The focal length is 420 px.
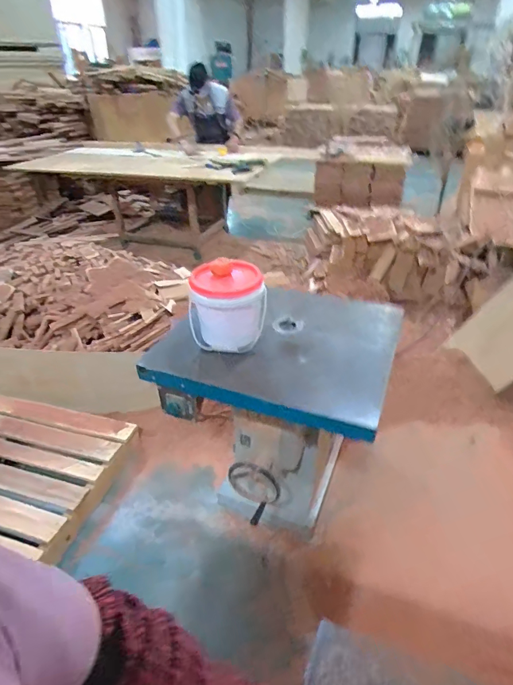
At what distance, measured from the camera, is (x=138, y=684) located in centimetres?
34.6

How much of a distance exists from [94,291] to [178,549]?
1479mm

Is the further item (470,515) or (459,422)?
(459,422)

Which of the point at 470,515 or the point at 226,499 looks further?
the point at 470,515

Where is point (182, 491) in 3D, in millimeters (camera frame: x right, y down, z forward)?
(-297, 597, 1675)

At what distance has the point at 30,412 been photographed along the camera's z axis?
1905 mm

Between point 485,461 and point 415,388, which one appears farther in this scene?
point 415,388

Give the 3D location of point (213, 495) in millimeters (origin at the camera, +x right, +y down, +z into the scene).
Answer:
(-172, 604, 1651)

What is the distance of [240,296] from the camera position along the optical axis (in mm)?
1097

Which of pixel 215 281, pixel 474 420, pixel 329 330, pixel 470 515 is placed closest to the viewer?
pixel 215 281

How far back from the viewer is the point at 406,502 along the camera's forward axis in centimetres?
181.4

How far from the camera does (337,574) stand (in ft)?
4.939

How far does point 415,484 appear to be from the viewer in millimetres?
1876

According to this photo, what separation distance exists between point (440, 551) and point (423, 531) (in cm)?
9.2

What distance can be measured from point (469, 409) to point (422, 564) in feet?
2.731

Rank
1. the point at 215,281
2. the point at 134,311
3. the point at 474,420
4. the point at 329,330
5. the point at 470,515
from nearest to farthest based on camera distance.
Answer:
the point at 215,281
the point at 329,330
the point at 470,515
the point at 474,420
the point at 134,311

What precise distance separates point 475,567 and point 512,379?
93.4 cm

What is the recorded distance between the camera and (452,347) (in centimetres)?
227.2

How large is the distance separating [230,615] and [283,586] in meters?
0.193

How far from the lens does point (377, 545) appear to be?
5.307 feet

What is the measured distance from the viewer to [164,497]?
1686 mm

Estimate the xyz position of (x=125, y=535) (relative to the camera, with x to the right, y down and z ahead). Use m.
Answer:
(-0.483, 0.715, 1.542)

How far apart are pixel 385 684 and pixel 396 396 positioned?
1.702m
